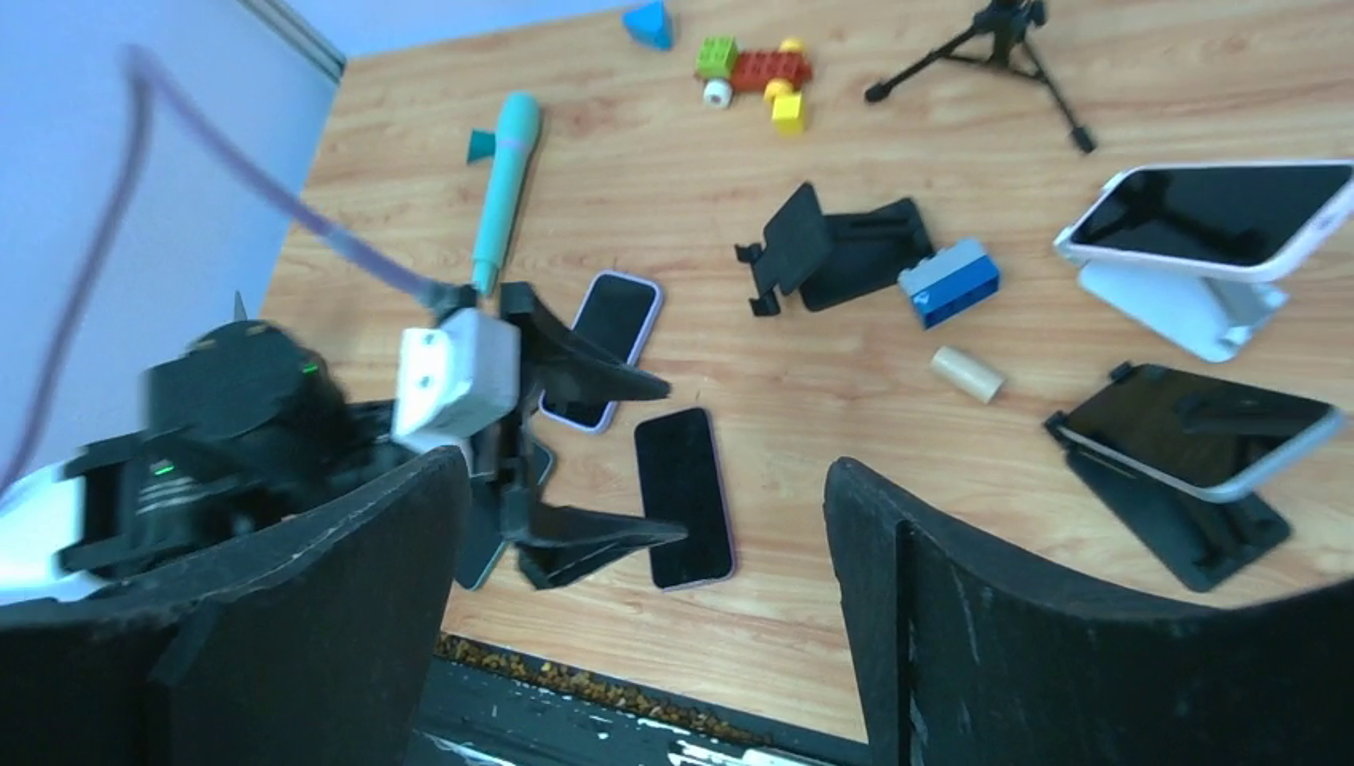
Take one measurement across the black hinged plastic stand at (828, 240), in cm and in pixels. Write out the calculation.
Physical span ~ 14.0 cm
Edge pixels: (751, 268), (916, 210)
Apparent span = sqrt((916 - 751)**2 + (268 - 210)**2) = 175 px
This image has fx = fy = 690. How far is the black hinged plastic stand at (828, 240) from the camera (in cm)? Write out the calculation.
Distance = focal length * physical span / apparent span = 690 * 14.0 / 175 = 55.2 cm
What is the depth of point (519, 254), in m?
0.734
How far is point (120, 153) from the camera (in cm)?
76.8
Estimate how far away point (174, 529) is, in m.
0.310
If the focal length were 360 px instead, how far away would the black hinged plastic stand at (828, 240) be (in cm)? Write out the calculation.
Distance = focal length * physical span / apparent span = 360 * 14.0 / 175 = 28.8 cm
